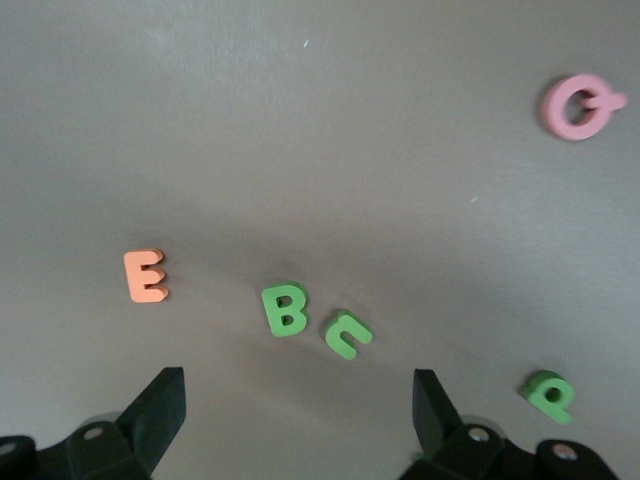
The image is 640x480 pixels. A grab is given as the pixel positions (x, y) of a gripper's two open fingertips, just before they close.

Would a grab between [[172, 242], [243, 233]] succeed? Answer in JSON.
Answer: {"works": false, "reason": "misses"}

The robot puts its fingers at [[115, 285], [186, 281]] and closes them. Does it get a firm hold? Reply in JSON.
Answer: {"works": true}

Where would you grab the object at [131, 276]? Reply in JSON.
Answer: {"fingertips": [[114, 275], [183, 271]]}

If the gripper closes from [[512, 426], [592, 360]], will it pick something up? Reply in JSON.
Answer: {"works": true}

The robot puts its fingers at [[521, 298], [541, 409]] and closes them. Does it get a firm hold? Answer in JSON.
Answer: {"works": false, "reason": "finger_hits_object"}

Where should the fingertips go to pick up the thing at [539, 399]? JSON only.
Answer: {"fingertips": [[526, 417], [579, 368]]}

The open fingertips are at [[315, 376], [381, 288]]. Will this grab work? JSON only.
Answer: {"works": true}

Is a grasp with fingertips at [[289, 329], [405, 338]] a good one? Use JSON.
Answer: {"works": false, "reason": "blocked"}

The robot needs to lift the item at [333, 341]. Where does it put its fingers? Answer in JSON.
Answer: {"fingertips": [[311, 352], [384, 311]]}

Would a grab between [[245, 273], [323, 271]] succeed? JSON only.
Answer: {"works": false, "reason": "slips"}

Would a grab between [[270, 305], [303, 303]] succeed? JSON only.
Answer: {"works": false, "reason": "too_narrow"}

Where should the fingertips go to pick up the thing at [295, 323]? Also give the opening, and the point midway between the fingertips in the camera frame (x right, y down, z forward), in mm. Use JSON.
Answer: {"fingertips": [[249, 309], [325, 303]], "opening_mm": 47, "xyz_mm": [-22, 38, 237]}

